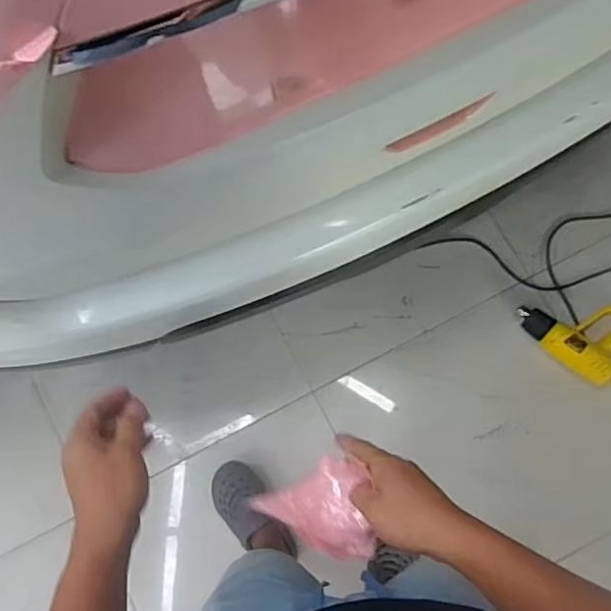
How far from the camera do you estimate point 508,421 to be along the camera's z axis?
133.9 centimetres

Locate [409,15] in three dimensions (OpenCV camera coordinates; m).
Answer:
(0.103, -0.286, 0.637)

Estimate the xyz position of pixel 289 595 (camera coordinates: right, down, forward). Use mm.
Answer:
(-20, 341, 650)

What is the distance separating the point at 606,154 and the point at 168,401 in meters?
1.161

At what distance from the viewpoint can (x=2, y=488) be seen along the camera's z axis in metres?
1.522

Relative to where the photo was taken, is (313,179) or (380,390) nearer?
(313,179)

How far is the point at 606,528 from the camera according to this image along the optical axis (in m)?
1.266

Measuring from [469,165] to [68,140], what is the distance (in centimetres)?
51.6

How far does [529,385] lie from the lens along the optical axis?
4.387 feet

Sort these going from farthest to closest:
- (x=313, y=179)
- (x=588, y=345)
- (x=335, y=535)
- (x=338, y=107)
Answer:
(x=588, y=345) > (x=313, y=179) > (x=338, y=107) > (x=335, y=535)

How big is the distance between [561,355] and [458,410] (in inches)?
10.05

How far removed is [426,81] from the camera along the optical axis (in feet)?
2.335

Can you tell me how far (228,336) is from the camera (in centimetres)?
139.1

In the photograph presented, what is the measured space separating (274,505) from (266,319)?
0.893 metres

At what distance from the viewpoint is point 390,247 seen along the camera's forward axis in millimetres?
887

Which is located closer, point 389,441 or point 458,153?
point 458,153

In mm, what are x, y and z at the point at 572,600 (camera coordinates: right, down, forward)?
(181, 202, 382)

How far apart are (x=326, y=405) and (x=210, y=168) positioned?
83.7 cm

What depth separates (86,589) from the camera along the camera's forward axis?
0.409m

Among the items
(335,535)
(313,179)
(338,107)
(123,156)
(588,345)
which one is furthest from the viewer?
(588,345)

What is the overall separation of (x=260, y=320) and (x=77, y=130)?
34.08 inches

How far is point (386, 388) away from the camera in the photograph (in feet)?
4.660
